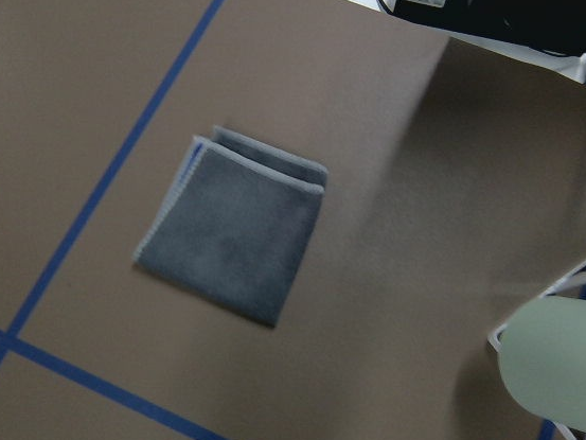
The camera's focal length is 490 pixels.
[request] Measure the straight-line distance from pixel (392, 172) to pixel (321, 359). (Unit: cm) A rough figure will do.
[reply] 16 cm
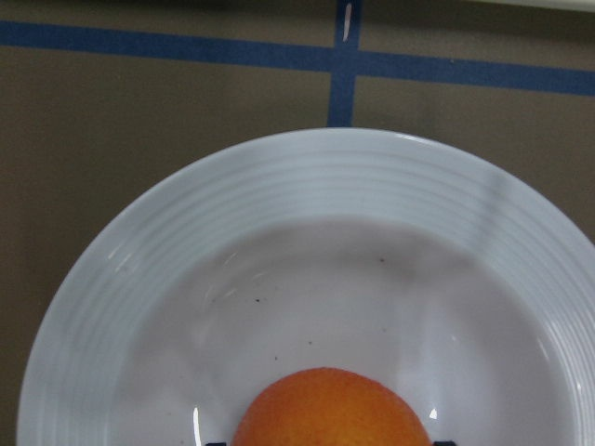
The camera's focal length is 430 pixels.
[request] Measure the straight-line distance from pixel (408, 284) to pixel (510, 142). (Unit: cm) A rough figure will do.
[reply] 7 cm
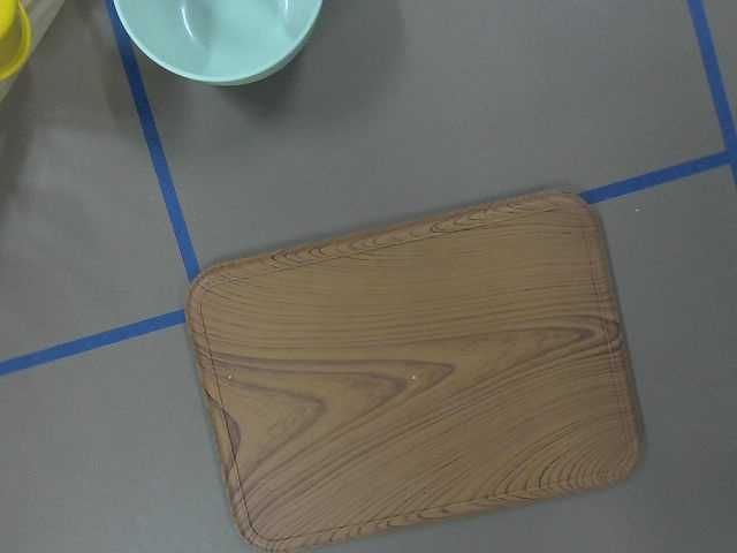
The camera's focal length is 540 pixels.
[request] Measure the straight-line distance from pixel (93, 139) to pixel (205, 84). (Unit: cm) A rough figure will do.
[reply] 9 cm
